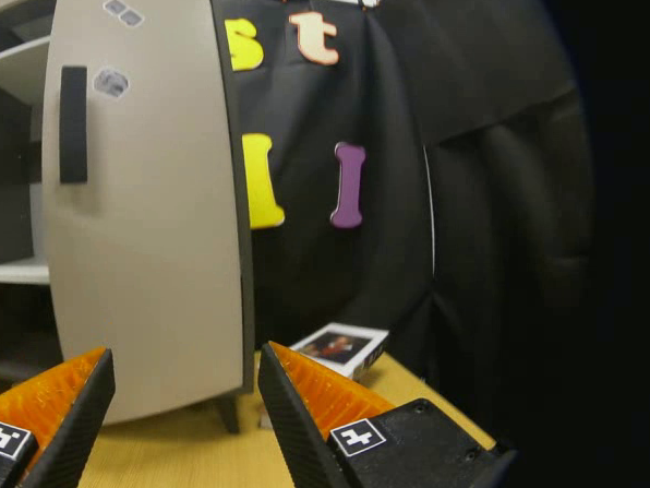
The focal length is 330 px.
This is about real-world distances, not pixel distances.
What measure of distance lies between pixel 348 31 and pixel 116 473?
4.627 ft

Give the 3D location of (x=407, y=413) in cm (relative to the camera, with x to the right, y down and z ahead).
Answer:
(3.5, 5.9, 9.0)

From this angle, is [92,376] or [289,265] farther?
[289,265]

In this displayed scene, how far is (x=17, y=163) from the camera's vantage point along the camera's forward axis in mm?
436

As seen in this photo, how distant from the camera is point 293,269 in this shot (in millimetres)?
932

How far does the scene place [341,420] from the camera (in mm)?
95

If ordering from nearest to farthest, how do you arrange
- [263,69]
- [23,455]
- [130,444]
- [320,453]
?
[23,455], [320,453], [130,444], [263,69]

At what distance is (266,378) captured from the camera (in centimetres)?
13.7

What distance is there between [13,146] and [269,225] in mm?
680

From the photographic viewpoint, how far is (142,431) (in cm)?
39.5

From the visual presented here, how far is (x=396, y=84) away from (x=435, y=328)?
3.093 feet

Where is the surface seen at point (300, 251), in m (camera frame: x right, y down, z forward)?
(-0.070, 0.024, 0.932)

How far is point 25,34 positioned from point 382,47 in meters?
1.097

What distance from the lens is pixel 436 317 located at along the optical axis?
1119mm

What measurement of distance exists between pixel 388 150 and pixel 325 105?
9.78 inches

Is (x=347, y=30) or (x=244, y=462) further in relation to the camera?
(x=347, y=30)

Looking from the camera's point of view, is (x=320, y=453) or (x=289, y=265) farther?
(x=289, y=265)

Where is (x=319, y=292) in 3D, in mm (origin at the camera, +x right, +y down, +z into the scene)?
(-13, 157, 973)

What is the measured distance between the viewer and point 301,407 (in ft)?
0.328

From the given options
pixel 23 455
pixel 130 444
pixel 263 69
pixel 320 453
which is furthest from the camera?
pixel 263 69

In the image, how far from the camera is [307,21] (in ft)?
2.832

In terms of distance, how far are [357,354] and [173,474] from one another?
1.143ft

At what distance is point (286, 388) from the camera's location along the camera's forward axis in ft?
0.371
